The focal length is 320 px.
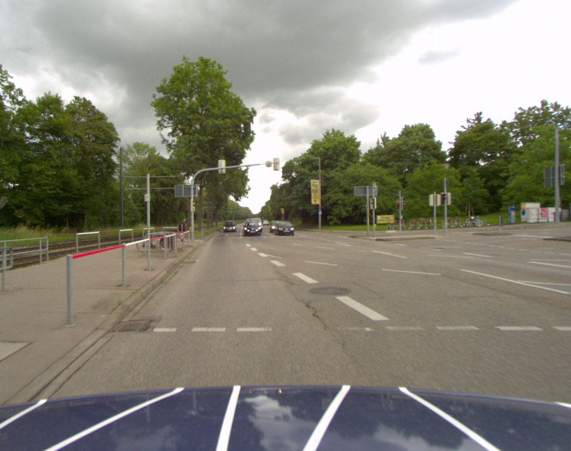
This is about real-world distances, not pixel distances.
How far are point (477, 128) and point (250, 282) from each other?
6032 cm

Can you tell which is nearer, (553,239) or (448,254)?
(448,254)

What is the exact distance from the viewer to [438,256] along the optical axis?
43.0ft

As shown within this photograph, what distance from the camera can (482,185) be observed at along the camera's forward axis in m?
49.3

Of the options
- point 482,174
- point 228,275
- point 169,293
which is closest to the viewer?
point 169,293

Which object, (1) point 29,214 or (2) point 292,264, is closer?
(2) point 292,264

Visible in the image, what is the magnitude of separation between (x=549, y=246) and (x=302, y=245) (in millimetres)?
11014

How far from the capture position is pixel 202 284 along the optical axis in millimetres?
8679

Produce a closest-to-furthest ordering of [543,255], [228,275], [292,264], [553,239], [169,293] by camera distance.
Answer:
[169,293]
[228,275]
[292,264]
[543,255]
[553,239]

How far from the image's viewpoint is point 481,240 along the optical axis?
19.9 m

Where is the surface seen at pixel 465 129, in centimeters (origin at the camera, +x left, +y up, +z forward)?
(-2820, 1540, 5723)

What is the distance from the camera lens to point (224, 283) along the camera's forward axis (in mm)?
8564

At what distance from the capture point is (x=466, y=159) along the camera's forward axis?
55.0m

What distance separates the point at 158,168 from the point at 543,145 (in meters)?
53.9

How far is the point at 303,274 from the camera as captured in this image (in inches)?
359

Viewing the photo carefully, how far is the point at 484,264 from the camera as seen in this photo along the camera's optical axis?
437 inches

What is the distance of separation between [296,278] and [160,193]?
174ft

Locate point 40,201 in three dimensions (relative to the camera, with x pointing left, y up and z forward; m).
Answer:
(21.98, 2.15, 25.86)

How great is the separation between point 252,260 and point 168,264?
3.15 metres

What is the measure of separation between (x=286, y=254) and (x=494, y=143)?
50196mm

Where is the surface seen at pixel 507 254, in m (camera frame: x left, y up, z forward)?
(-8.28, -1.09, 13.83)

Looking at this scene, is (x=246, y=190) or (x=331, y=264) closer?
(x=331, y=264)

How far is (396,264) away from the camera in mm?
11041
